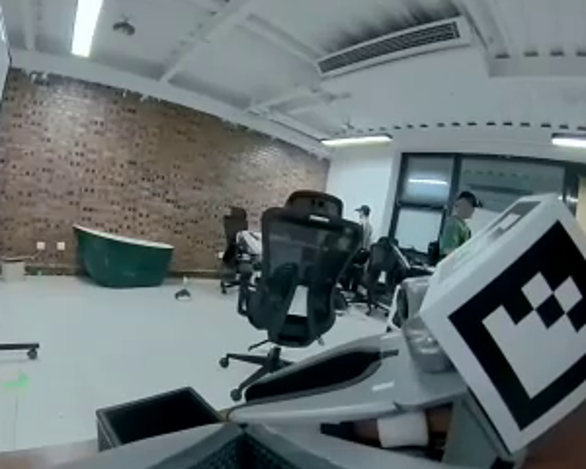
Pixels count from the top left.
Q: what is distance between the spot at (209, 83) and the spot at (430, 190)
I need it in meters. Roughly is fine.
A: 3.9 meters
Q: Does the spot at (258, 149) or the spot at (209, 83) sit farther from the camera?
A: The spot at (258, 149)
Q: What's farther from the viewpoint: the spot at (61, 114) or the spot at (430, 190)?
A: The spot at (430, 190)
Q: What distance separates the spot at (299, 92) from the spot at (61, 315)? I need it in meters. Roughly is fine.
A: 3.6 meters
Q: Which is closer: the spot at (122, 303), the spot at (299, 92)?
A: The spot at (122, 303)
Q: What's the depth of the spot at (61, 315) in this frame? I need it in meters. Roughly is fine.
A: 2.0 meters
